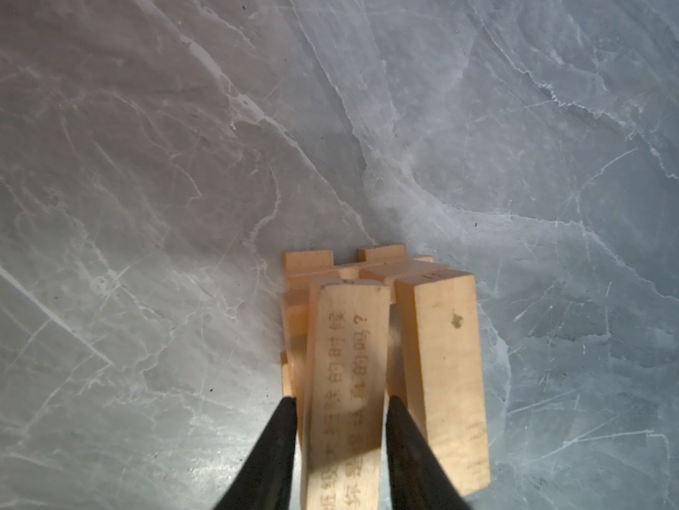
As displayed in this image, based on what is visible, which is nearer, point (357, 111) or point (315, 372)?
point (315, 372)

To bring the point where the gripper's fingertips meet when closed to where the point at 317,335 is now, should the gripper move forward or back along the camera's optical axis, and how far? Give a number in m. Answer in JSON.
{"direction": "back", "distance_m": 0.018}

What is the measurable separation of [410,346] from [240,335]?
0.308 feet

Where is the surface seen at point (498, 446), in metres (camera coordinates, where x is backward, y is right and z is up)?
(-0.201, 0.111, -0.125)

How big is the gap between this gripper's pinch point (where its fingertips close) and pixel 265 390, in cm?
7.8

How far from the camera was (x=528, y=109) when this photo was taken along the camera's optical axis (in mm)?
192

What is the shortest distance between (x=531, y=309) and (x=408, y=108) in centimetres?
15.5

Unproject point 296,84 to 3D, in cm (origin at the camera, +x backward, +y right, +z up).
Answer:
(-15.3, -2.4, 8.6)

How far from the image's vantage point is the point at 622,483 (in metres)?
0.235

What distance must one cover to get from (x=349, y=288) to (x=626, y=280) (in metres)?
0.266

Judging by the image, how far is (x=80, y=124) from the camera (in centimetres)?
13.1

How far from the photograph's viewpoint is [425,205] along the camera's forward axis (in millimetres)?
177

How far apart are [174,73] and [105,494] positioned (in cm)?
19.5

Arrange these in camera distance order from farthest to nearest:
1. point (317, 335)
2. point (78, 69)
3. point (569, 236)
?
1. point (569, 236)
2. point (78, 69)
3. point (317, 335)

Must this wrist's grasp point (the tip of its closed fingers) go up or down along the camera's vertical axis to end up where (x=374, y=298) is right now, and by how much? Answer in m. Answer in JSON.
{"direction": "up", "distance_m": 0.037}

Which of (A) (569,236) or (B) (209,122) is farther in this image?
(A) (569,236)

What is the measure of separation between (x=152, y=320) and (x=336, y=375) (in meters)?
0.112

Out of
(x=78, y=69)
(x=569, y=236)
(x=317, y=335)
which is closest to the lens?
(x=317, y=335)

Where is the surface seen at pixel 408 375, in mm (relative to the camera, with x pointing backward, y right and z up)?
(-104, 25, -41)

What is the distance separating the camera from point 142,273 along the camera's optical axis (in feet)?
0.461

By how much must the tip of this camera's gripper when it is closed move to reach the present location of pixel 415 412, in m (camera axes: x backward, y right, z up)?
(-0.008, 0.027, -0.004)

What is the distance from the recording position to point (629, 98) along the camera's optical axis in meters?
0.215

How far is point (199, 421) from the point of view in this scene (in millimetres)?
151

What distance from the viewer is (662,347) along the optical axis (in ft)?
0.783

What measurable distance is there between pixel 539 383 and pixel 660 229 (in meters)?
0.160

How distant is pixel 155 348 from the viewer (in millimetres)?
144
